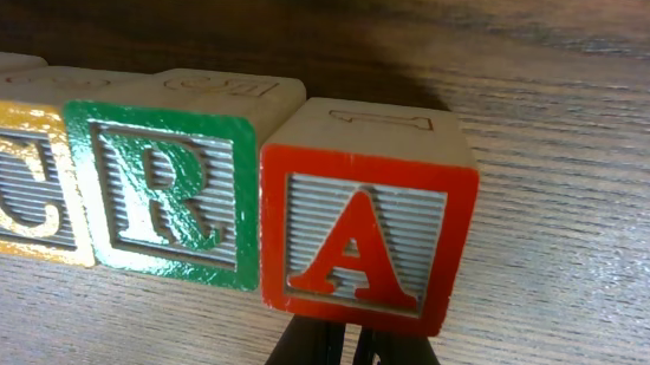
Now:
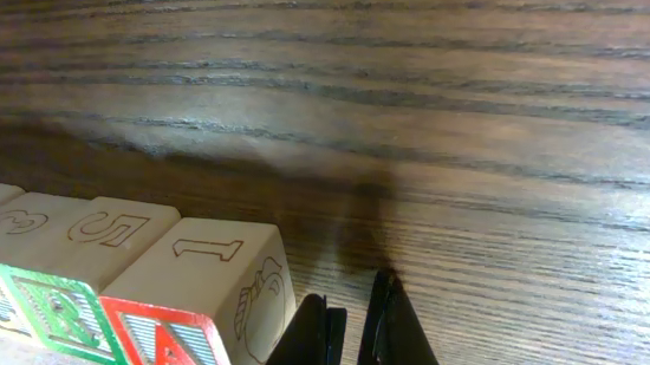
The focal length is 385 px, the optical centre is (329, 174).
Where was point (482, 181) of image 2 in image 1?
out of view
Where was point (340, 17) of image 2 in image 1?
out of view
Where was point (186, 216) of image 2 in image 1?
[310, 97]
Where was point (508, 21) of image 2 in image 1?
out of view
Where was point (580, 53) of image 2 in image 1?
out of view
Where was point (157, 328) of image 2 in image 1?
[353, 200]
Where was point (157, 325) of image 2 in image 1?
[357, 193]
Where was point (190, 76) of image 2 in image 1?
out of view
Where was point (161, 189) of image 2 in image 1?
[284, 55]
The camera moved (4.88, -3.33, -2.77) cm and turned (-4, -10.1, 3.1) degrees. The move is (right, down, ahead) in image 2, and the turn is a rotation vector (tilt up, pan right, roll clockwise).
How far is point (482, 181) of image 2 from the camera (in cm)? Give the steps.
In image 1: out of view, so can't triangulate
Estimated depth ≈ 7.5 cm
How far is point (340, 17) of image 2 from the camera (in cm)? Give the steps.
In image 1: out of view, so can't triangulate
Estimated depth ≈ 6.9 cm
